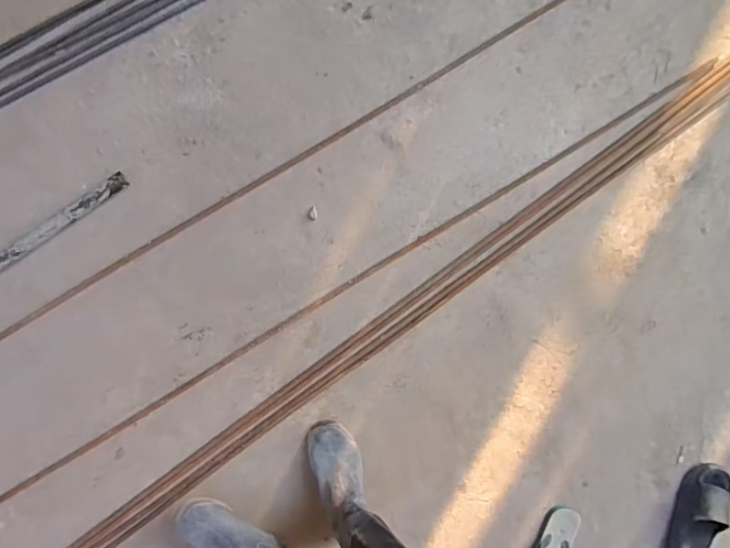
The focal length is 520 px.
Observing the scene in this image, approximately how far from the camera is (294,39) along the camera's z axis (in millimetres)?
1066

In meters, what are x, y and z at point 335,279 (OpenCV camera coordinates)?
(-0.070, 0.015, 1.119)

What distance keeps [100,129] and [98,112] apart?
0.108 ft

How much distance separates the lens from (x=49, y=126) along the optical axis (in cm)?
99.1

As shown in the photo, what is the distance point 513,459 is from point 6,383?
1.156m

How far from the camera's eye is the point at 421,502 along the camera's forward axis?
1220mm

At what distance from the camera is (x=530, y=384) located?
49.42 inches

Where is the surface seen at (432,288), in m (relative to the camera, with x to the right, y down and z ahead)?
(0.142, 0.037, 1.174)

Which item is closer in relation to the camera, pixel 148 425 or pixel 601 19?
pixel 148 425

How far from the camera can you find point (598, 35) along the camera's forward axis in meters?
1.236

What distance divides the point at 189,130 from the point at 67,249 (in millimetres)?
344

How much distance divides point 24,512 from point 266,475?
524 millimetres

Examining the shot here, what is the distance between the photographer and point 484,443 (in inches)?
48.82

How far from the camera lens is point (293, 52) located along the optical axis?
1.066 m

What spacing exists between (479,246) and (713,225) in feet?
1.980

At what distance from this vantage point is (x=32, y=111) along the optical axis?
984 mm

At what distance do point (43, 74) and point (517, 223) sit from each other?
1028mm

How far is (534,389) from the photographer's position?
125.7 cm

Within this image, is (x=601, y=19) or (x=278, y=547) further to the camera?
(x=601, y=19)

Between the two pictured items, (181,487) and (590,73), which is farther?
(590,73)

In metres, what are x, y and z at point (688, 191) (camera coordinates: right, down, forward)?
(0.752, -0.185, 1.333)
